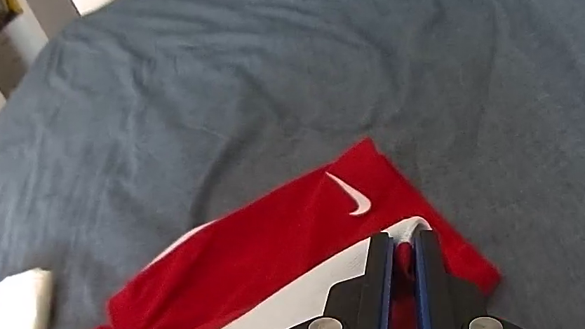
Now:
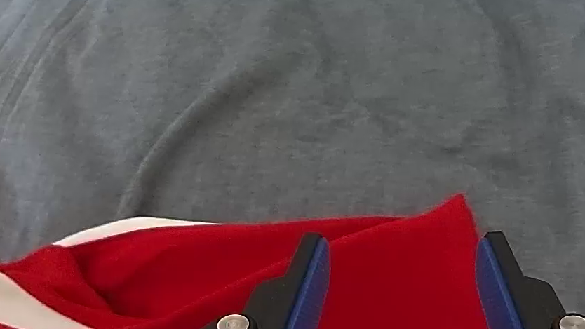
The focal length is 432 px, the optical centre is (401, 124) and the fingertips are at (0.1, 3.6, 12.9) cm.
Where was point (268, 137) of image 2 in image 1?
[258, 163]
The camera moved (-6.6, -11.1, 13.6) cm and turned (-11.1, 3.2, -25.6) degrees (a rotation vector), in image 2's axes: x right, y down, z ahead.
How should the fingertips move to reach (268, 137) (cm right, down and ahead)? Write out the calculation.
Same point in image 1: (258, 163)
Lens distortion: small
Without the rotation = (258, 163) rotated by (11.1, -3.2, 25.6) degrees = (245, 8)
Parallax in y = 8 - 137 = -129 px
Pixels from centre = 8 - 124 = -116 px
Depth = (focal length * move down - pixels from centre * move ahead) / parallax = (432 * (-11.1) - (-116) * 13.6) / (-129) = (-4795.2 - (-1577.6)) / (-129) = -3217.6 / (-129) = 24.9 cm
Right of the camera ≈ -8.0 cm
Down from the camera ≈ 0.8 cm
From the fingertips = (right, down, depth) - fingertips = (-8.0, 0.8, 24.9) - (0.1, 3.6, 12.9) = (-8.1, -2.8, 12.0) cm
Between the fingers? no
